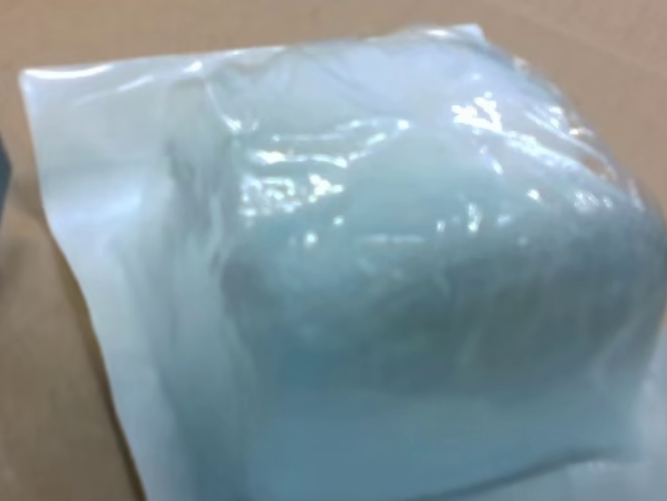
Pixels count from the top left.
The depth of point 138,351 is 5 inches.
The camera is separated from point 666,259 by 4 inches.
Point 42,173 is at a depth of 5 inches.
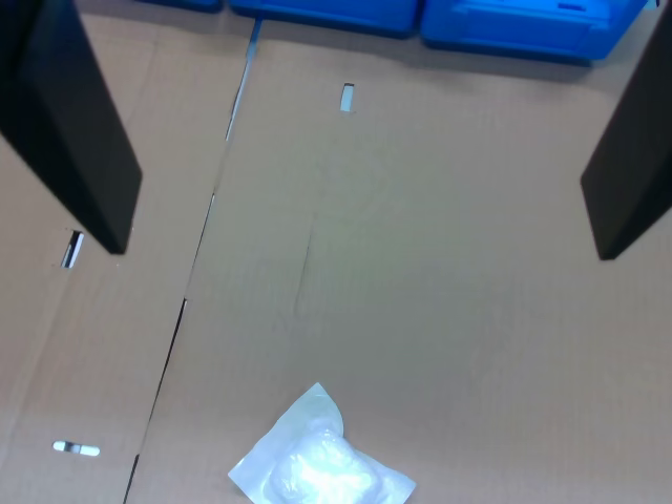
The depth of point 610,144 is 4 inches.
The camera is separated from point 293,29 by 21 inches.
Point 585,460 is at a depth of 15 inches.
